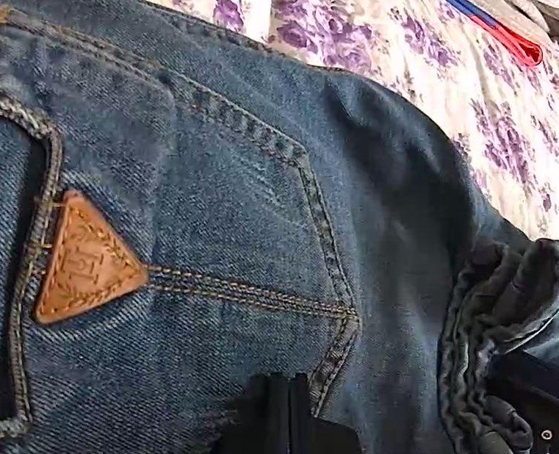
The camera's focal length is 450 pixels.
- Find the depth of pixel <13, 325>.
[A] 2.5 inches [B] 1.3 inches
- A
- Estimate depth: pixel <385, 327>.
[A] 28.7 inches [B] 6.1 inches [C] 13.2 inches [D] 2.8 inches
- B
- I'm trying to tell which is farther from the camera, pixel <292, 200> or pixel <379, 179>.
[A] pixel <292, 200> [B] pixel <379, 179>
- B
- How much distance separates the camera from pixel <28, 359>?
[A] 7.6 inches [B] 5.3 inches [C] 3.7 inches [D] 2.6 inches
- D
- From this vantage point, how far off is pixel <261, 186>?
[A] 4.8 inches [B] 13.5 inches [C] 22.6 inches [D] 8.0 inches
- A
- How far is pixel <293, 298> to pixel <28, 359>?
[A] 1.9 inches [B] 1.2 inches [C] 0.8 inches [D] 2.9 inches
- D
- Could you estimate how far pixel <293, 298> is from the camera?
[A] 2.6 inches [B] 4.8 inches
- B
